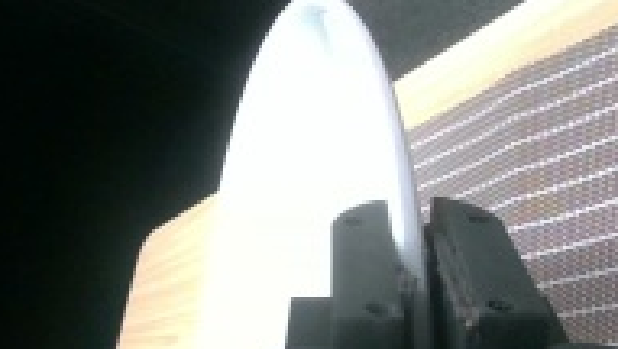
Judging from the image, how far is the point at column 354, row 324 from the point at column 409, row 127?
1. 58 cm 2. 29 cm 3. 15 cm 4. 8 cm
2. 29 cm
Is the point at column 8, row 276 nearer the camera than the white plate at column 309, row 176, or is it the reverse?
1. the point at column 8, row 276 2. the white plate at column 309, row 176
2. the white plate at column 309, row 176
From this vantage point, how far off is the point at column 354, row 324?
1. 15 cm 2. 28 cm 3. 8 cm
3. 8 cm
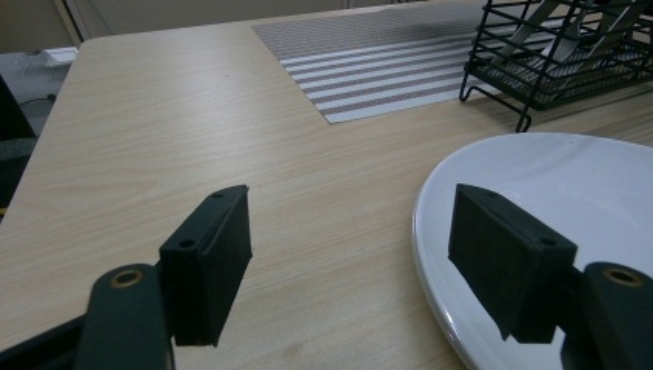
Judging from the image, how far is the point at column 356, row 168 from the point at column 590, row 232?
1. 9 cm 2. 14 cm 3. 6 cm 4. 21 cm
2. 14 cm
Is the point at column 590, row 232 nearer the camera than the point at column 553, row 141, or is it the reverse?
1. the point at column 553, row 141 2. the point at column 590, row 232
2. the point at column 590, row 232
From this vantage point, how far off is the point at column 154, row 235?
1. 18 cm 2. 30 cm
1. 18 cm
